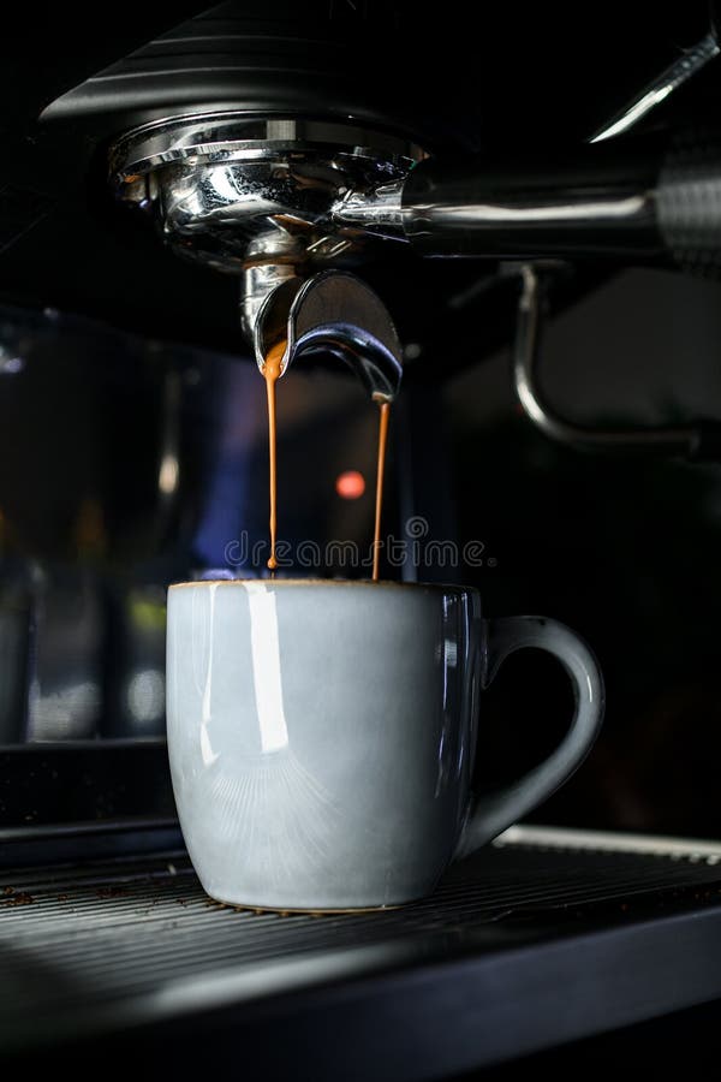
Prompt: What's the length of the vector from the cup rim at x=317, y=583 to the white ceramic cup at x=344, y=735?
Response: I'd say 3.1 cm.

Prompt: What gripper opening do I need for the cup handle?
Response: Maybe 2.7 cm.

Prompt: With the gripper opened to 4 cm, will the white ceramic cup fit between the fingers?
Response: No.

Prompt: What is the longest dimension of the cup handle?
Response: Maybe 5.4 cm.

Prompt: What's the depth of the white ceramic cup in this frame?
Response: It's 35.5 cm away.

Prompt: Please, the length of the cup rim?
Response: 6.4 cm or so.

